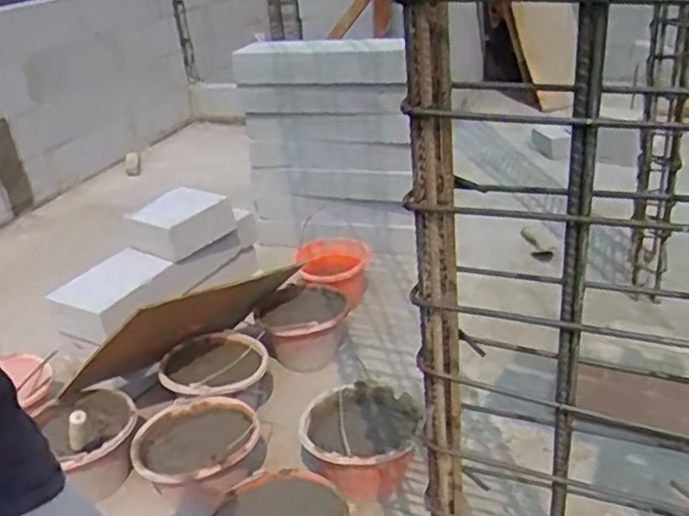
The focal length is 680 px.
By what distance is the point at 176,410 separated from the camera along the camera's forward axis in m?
1.50

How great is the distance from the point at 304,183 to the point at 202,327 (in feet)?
3.00

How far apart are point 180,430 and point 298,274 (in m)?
0.67

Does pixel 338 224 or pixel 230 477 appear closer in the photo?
pixel 230 477

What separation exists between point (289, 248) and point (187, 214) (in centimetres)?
66.9

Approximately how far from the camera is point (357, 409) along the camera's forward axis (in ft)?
4.93

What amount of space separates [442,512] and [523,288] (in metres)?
0.88

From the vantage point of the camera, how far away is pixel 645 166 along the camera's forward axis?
6.896 ft

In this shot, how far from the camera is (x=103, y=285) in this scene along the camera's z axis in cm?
175.1

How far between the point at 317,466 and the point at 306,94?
136.6cm

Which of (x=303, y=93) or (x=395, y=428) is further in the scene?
(x=303, y=93)

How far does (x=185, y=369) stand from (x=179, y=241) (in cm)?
34.5

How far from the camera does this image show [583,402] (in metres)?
1.69

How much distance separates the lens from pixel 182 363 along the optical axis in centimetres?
161.2

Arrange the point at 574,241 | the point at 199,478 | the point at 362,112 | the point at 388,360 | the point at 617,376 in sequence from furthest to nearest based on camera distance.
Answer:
the point at 362,112 → the point at 388,360 → the point at 617,376 → the point at 199,478 → the point at 574,241

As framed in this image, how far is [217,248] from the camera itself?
6.019 feet

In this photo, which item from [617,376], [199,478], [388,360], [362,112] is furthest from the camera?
[362,112]

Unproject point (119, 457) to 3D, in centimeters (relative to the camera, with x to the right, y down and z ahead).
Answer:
(-48.7, 43.3, 147.4)

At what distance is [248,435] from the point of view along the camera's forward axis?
1.39 metres

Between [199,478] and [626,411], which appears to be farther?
[626,411]

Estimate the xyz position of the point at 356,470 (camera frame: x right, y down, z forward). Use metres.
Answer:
(0.024, 0.421, 1.347)

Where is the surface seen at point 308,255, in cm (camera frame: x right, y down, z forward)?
(-12.0, -0.8, 225.3)

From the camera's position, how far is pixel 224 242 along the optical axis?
1.84 metres
